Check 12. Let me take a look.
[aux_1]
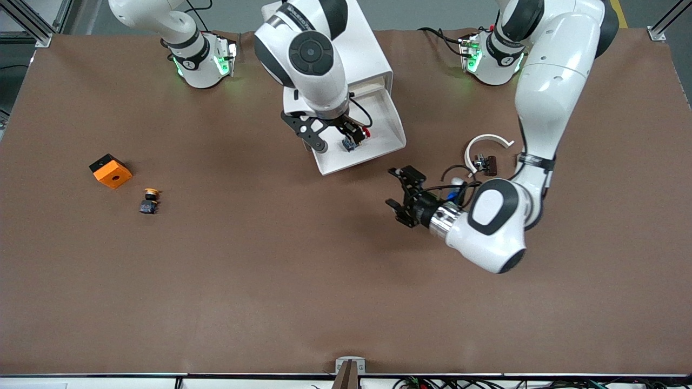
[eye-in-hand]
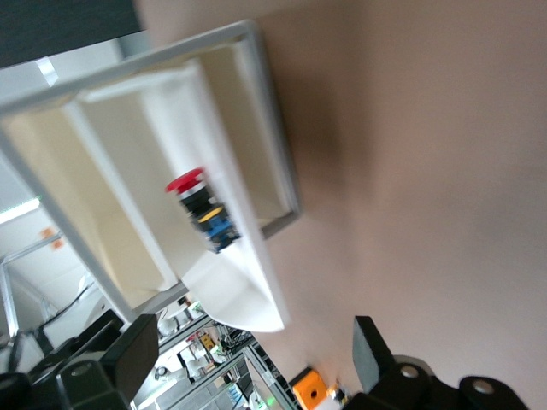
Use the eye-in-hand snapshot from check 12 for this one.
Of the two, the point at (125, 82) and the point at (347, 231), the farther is the point at (347, 231).
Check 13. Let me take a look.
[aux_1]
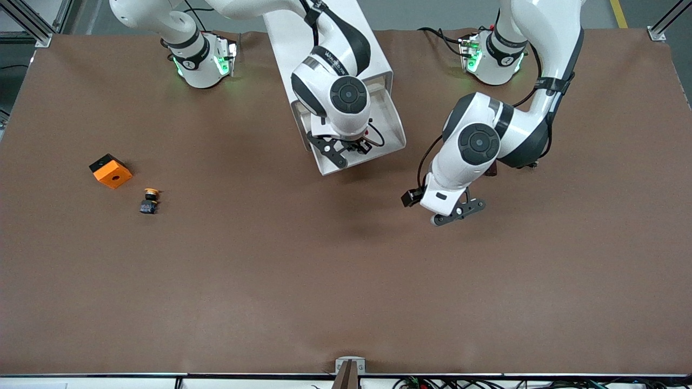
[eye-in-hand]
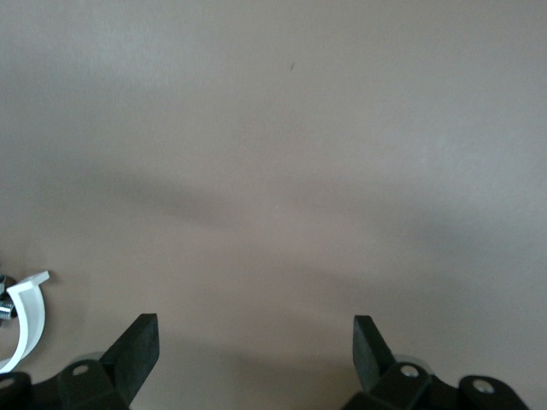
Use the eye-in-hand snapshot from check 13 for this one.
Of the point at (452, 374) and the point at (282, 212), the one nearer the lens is the point at (282, 212).
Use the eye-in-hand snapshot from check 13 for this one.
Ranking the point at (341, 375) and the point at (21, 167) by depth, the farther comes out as the point at (341, 375).
